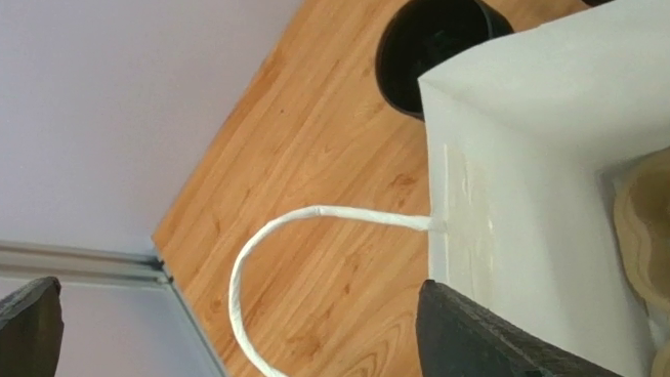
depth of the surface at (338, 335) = 25.0 inches
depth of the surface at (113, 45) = 24.8 inches
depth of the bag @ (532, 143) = 15.2 inches
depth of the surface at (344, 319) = 25.0 inches
